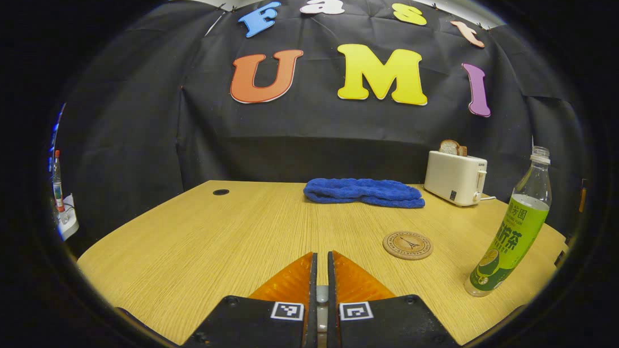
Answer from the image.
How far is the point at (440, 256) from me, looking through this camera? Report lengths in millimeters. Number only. 198
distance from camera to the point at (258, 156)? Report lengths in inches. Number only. 25.4
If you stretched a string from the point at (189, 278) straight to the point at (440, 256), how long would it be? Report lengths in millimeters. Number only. 363
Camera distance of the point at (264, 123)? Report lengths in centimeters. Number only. 62.4
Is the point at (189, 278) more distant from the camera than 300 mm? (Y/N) N.
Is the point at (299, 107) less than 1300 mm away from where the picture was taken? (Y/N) Y.
